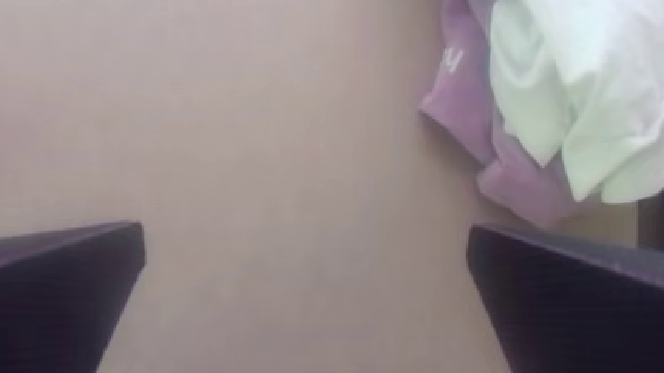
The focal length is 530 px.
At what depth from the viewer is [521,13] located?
0.278 metres

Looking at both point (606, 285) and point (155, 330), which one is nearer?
point (606, 285)

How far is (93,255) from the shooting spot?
84 mm

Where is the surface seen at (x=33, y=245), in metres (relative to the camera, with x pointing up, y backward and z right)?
(-0.011, -0.071, -0.045)

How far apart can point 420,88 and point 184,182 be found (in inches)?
6.13

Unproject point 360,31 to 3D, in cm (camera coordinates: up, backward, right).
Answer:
(9.8, -32.8, 1.9)

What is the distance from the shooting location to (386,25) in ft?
1.093

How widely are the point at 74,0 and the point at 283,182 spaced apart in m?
0.173

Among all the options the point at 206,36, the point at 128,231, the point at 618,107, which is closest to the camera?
the point at 128,231

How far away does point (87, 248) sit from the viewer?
3.21 inches

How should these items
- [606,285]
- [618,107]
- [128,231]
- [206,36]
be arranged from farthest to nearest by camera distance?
[206,36] > [618,107] > [128,231] > [606,285]

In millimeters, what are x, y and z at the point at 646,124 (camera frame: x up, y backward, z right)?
(28, -252, 172)

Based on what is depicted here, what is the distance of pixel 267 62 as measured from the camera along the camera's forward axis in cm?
30.9

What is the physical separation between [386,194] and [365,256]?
0.038m

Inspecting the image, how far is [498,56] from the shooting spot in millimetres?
287

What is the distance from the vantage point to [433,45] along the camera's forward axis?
1.107 feet

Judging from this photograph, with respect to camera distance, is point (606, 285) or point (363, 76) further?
point (363, 76)

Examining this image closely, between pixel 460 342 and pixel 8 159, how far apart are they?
0.278 meters

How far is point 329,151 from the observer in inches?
11.98

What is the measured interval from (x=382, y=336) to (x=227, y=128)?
14.5cm

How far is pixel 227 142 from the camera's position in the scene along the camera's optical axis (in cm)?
29.2

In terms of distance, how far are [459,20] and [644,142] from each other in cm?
14.7

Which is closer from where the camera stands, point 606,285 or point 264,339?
point 606,285
